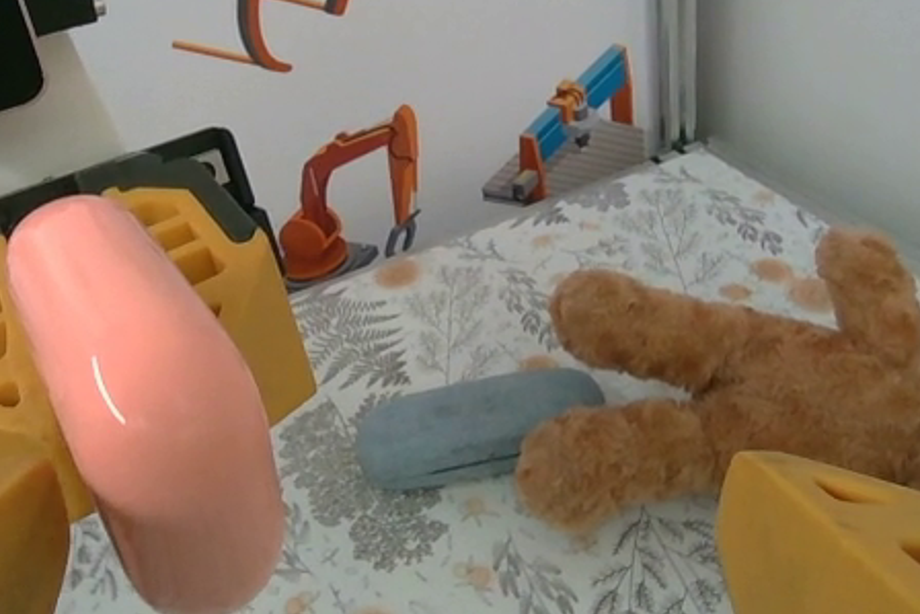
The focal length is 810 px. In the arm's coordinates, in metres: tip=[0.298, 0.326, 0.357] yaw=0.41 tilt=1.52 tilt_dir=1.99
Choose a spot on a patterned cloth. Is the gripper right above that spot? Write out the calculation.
Patterned cloth: pixel (438, 592)
Spot straight below the gripper: below the picture
Gap right in the picture ≈ -0.031 m
Gap up in the picture ≈ 0.222 m
Picture right, in the arm's axes = (cos(yaw), sin(yaw)) = (cos(0.41), sin(0.41)) = (0.917, 0.399)
Picture up, in the arm's axes = (-sin(yaw), cos(yaw)) = (-0.399, 0.917)
Move = gap right * picture right + gap up * picture up = -0.031 * (0.917, 0.399) + 0.222 * (-0.399, 0.917) = (-0.117, 0.191) m
Goal = tip + move = (0.298, 0.326) + (-0.117, 0.191) = (0.181, 0.517) m
Distance to move = sqrt((-0.117)^2 + 0.191^2) = 0.224 m
Lined up (within 0.02 m)? 0.224 >= 0.02, so no
